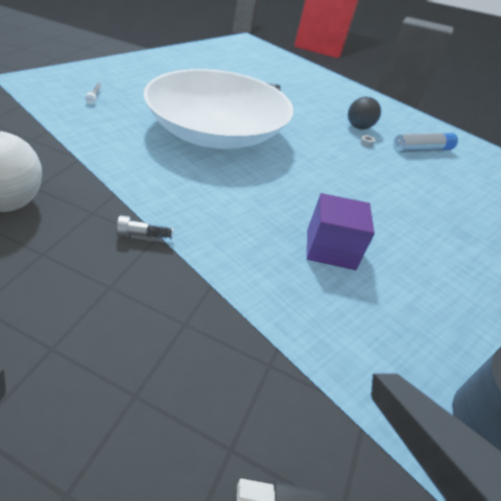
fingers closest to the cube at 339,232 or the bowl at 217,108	cube
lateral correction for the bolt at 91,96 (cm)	left by 11.0
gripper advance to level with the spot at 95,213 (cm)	21.6
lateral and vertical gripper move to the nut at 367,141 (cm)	right by 17.8 / up by 9.1
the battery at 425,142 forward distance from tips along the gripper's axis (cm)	34.8
